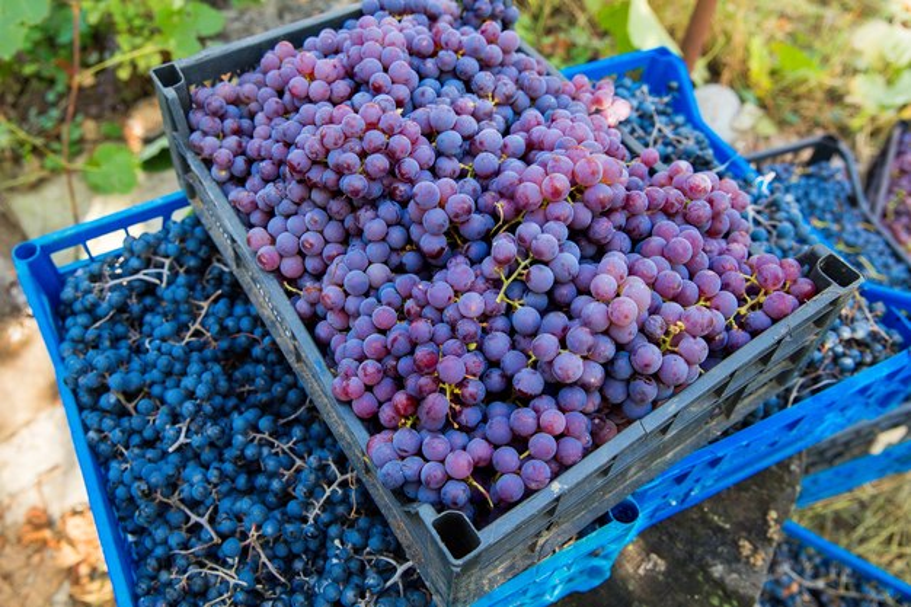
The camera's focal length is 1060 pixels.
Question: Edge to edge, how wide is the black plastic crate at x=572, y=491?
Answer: The real-world width of the black plastic crate at x=572, y=491 is close to 33.6 cm.

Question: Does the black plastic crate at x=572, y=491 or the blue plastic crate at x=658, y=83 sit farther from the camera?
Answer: Of the two, the black plastic crate at x=572, y=491 and the blue plastic crate at x=658, y=83, the farther is the blue plastic crate.

